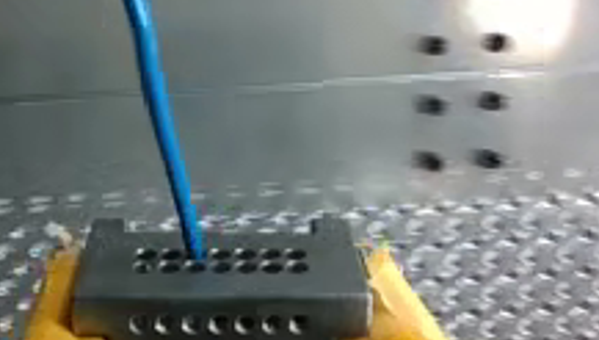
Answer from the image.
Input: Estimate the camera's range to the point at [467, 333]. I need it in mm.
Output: 468
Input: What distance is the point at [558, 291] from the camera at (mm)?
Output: 469
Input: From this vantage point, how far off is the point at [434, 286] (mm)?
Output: 460
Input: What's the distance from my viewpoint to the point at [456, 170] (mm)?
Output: 446
